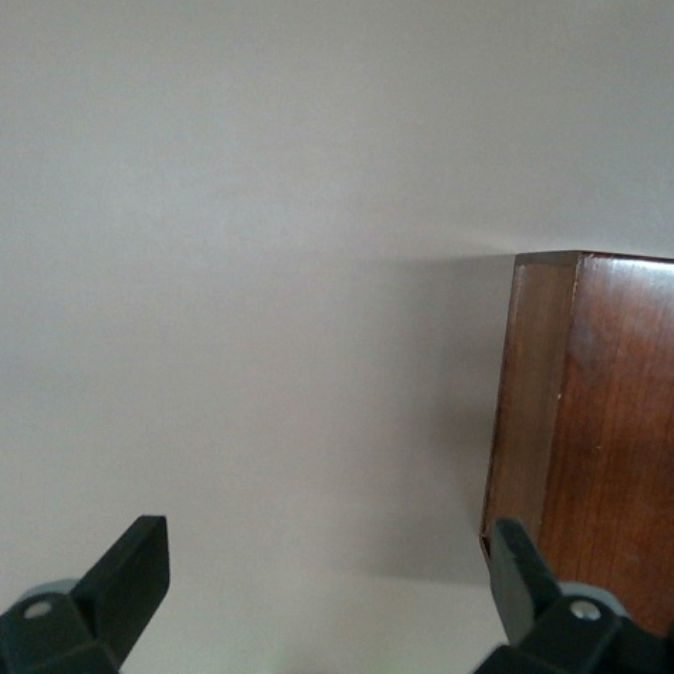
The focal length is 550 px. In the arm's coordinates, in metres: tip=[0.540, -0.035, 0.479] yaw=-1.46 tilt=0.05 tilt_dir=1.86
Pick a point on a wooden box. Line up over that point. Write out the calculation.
Wooden box: at (654, 442)
Going straight down, the gripper lands at: (375, 351)
Error right in the picture ~ 0.226 m
Error up in the picture ~ -0.052 m
Picture right, in the arm's axes = (cos(yaw), sin(yaw)) = (cos(-1.46), sin(-1.46)) = (0.111, -0.994)
Picture up, in the arm's axes = (-sin(yaw), cos(yaw)) = (0.994, 0.111)
Move = error right * picture right + error up * picture up = 0.226 * (0.111, -0.994) + (-0.052) * (0.994, 0.111) = (-0.027, -0.230) m
Target = tip + move = (0.540, -0.035) + (-0.027, -0.230) = (0.513, -0.265) m
Distance to move = sqrt((-0.027)**2 + (-0.230)**2) = 0.232 m
Lined up already (within 0.02 m)? 0.232 >= 0.02, so no
